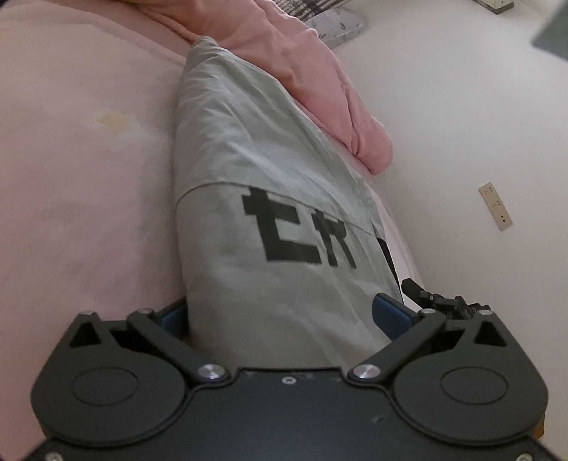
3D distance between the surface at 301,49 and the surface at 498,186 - 125.8 centimeters
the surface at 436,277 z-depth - 124.6 centimeters
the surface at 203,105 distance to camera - 17.2 centimeters
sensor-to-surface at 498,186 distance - 109.7 centimeters
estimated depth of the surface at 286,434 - 4.0 centimeters
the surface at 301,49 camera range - 54.0 centimeters
